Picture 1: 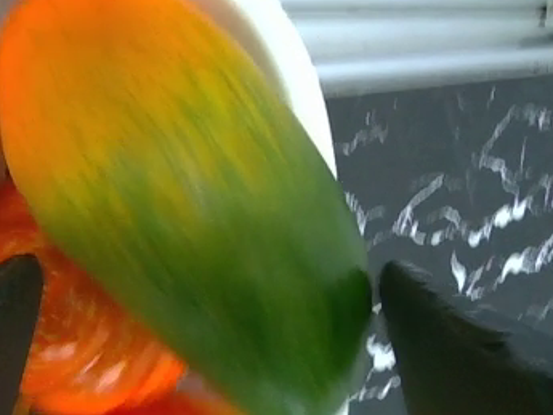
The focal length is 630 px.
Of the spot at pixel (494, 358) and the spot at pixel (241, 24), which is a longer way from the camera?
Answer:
the spot at pixel (241, 24)
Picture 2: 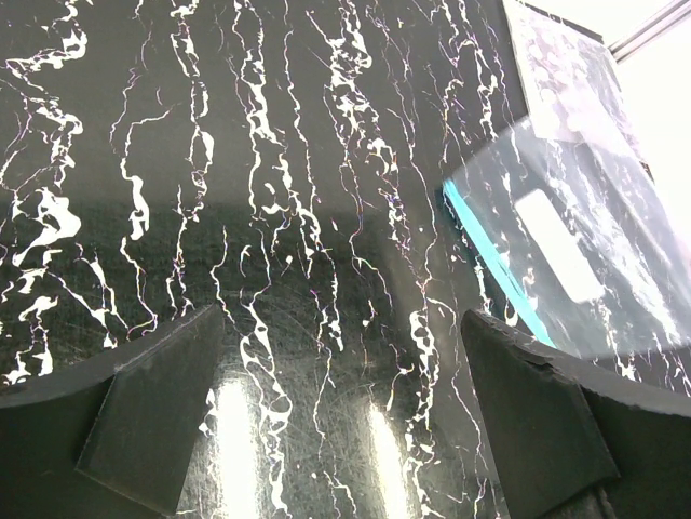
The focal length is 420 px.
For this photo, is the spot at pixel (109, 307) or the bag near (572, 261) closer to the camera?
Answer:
the spot at pixel (109, 307)
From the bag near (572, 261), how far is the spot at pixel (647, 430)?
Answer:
55.7 cm
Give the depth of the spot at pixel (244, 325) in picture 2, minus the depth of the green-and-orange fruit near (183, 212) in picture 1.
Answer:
21.2 cm
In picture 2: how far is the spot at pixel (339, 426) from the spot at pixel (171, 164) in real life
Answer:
25.6 cm
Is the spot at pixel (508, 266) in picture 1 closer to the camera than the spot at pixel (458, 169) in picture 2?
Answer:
yes
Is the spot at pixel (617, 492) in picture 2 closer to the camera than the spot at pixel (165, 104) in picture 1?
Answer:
yes
